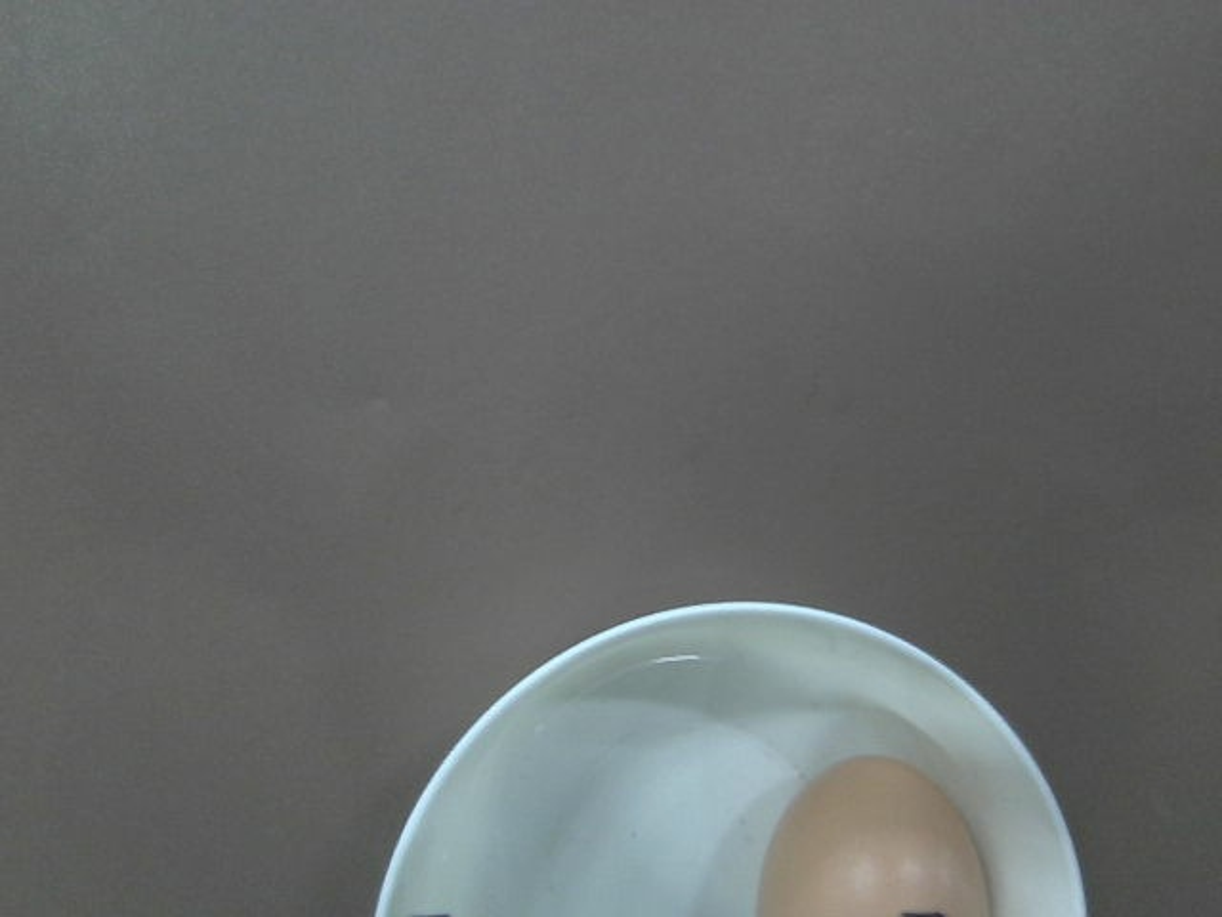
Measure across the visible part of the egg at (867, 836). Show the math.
Actual size ~ 3.6 cm
Edges: (774, 836), (972, 836)
Size in pixels = 972 - 774 = 198 px
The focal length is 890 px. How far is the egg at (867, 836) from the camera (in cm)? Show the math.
Distance from the camera = focal length * actual size / size in pixels = 890 * 3.6 / 198 = 16.2 cm
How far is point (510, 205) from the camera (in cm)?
18.9
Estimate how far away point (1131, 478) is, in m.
0.200
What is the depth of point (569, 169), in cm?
19.1
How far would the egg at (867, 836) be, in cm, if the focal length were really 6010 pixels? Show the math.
Distance from the camera = focal length * actual size / size in pixels = 6010 * 3.6 / 198 = 109.3 cm
